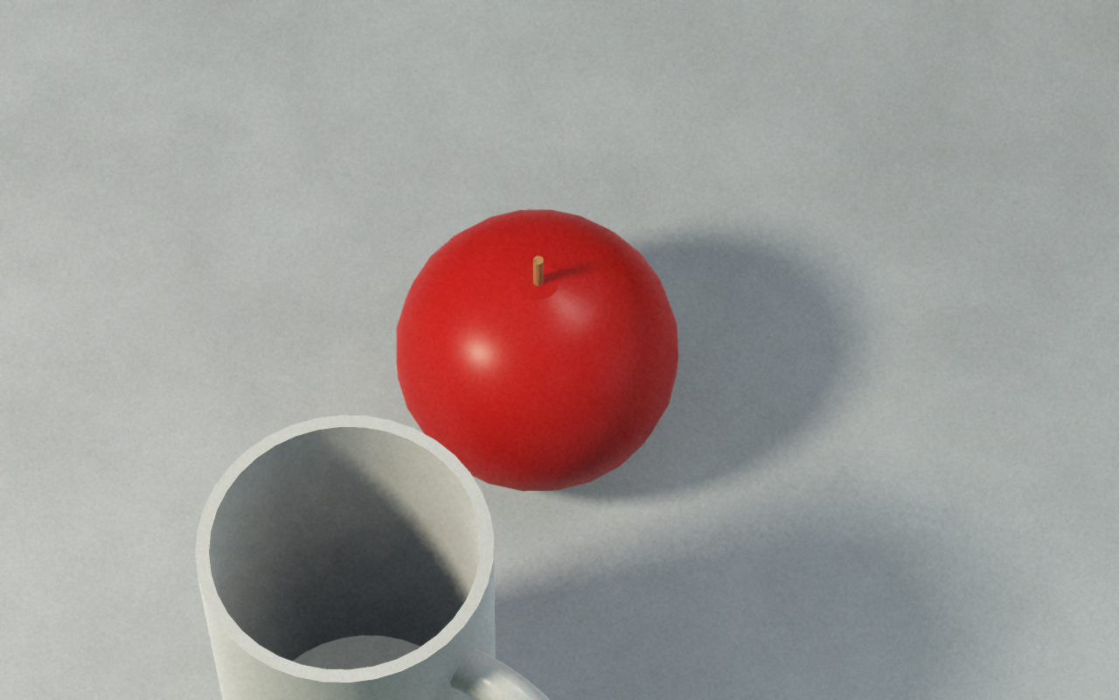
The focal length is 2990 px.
Depth estimate for point [471, 549], please. No need to be exact.
27 inches
Point [1085, 163] to point [471, 549], how far? No need to be exact.
10 inches
What's the z-distance of point [362, 655] from the camera? No need to be exact.
30 inches
